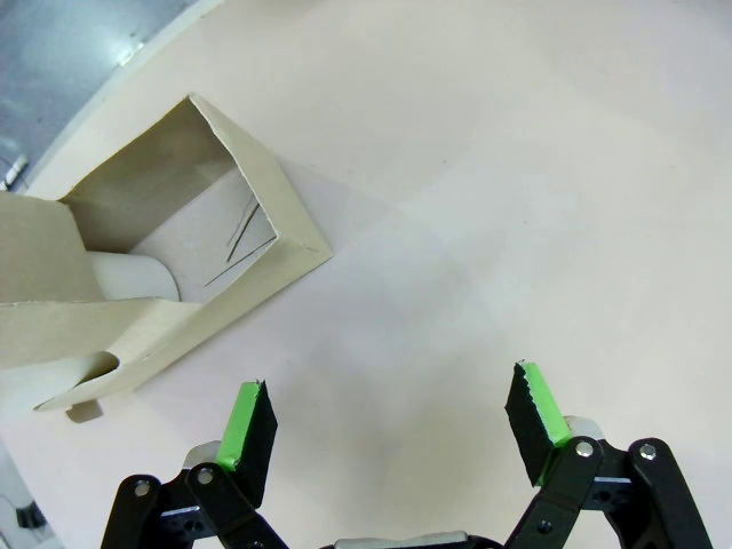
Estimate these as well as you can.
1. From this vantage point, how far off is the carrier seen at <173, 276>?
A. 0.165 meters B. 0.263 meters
B
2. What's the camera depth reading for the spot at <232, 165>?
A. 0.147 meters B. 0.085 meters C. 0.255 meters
C
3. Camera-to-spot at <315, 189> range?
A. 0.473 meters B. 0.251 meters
B
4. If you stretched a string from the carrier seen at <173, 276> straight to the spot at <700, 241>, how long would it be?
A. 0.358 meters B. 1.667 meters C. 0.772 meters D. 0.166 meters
A
